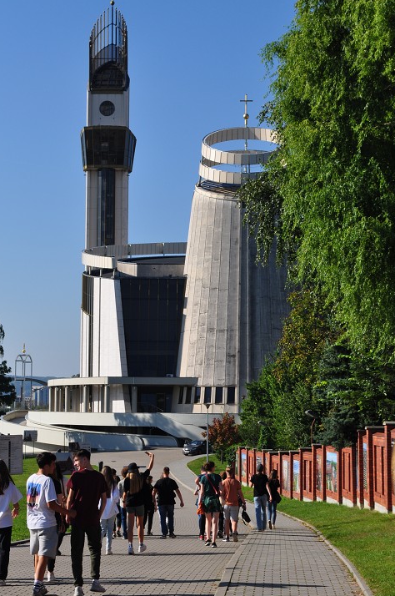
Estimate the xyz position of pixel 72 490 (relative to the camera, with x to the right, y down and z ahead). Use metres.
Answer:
(-1.45, 2.24, 10.88)

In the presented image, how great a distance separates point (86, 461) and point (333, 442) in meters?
15.8

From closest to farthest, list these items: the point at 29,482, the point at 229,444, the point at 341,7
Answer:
the point at 29,482, the point at 341,7, the point at 229,444

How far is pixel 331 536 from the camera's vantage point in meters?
17.6

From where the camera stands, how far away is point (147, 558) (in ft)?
49.5

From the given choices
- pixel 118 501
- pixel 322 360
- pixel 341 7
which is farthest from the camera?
pixel 322 360

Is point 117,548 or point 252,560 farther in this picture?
point 117,548

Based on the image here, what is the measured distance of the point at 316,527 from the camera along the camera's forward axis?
20719 millimetres

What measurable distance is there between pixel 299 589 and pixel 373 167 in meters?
7.21

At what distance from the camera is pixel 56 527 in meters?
10.5

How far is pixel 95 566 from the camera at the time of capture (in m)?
10.8

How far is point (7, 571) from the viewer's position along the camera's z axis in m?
12.5

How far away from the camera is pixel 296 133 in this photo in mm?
16516

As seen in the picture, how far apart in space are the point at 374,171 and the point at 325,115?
1563mm

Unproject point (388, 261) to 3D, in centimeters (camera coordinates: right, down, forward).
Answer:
(311, -59, 1516)

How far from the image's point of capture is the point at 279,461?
37.3 meters

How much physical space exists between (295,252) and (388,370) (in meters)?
3.64

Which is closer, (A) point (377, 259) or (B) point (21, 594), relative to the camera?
(B) point (21, 594)

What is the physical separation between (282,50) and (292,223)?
13.9 feet

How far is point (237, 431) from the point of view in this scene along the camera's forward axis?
65.7 meters

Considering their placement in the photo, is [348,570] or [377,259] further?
[377,259]

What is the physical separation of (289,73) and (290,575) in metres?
9.46

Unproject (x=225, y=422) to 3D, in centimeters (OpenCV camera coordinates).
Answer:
(203, 905, 6769)
